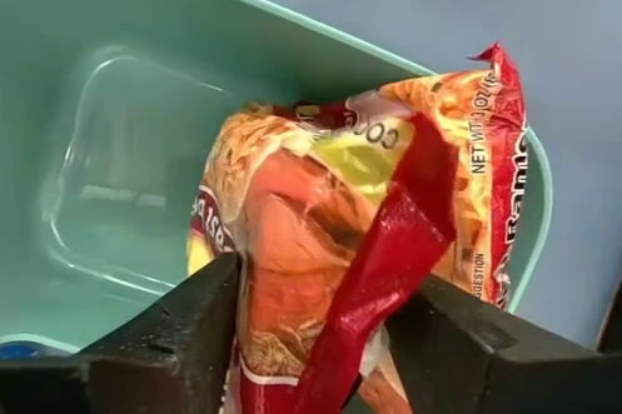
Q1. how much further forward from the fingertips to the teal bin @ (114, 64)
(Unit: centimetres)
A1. 11.7 centimetres.

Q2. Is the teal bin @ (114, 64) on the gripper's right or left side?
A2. Left.

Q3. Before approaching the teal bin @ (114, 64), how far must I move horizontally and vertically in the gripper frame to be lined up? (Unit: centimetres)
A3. 8.9 centimetres left, then 4.9 centimetres up.

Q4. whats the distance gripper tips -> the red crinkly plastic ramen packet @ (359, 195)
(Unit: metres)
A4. 0.033 metres.

